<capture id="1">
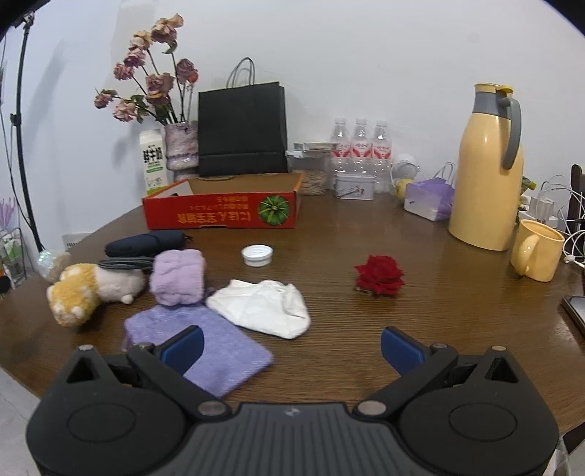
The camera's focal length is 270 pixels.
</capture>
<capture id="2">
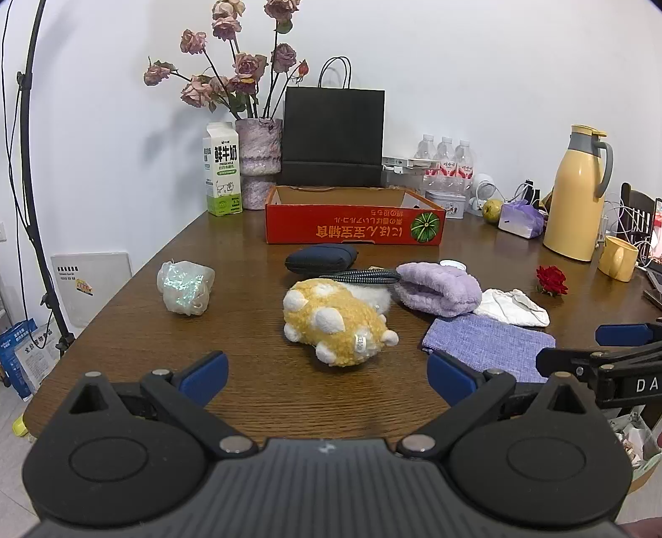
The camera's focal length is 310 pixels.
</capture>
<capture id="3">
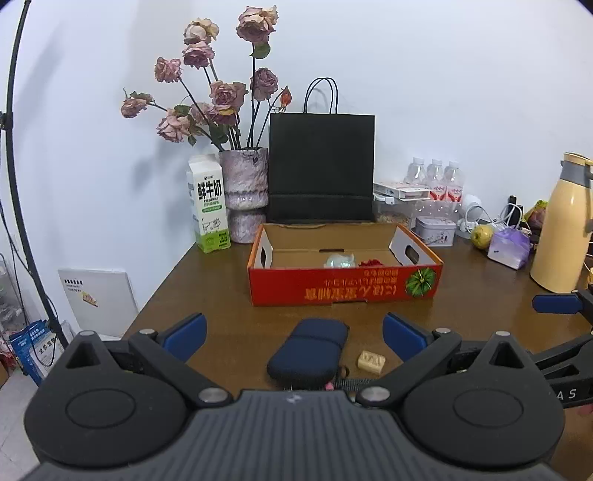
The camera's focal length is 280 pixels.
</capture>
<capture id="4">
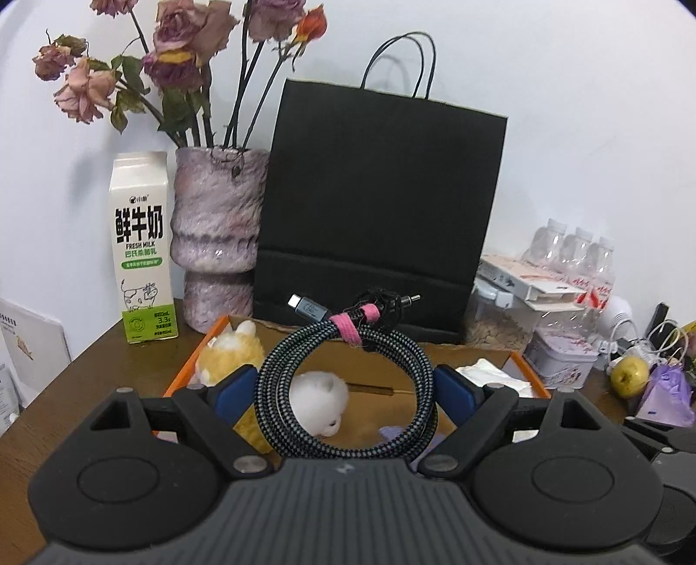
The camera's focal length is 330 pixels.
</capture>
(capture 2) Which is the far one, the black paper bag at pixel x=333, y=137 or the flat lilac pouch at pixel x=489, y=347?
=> The black paper bag
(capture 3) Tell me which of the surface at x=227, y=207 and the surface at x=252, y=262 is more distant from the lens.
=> The surface at x=227, y=207
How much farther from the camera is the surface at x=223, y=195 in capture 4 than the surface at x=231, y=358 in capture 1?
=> 10.9 centimetres
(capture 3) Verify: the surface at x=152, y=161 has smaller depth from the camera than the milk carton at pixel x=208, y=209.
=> No
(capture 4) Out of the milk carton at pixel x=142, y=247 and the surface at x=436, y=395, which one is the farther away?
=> The milk carton at pixel x=142, y=247
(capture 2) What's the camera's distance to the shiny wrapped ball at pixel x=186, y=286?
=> Roughly 29.5 centimetres
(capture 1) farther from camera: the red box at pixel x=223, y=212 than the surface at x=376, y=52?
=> No
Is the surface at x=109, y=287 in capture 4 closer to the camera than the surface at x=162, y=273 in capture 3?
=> Yes
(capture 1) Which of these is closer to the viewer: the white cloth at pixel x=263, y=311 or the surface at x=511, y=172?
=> The white cloth at pixel x=263, y=311
